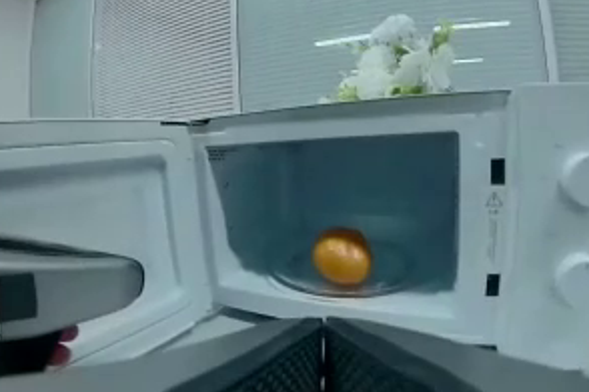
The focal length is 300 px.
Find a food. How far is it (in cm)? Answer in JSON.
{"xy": [343, 255], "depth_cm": 32.5}
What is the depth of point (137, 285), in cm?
14.5
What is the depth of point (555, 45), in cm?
73.6
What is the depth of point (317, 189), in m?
0.59
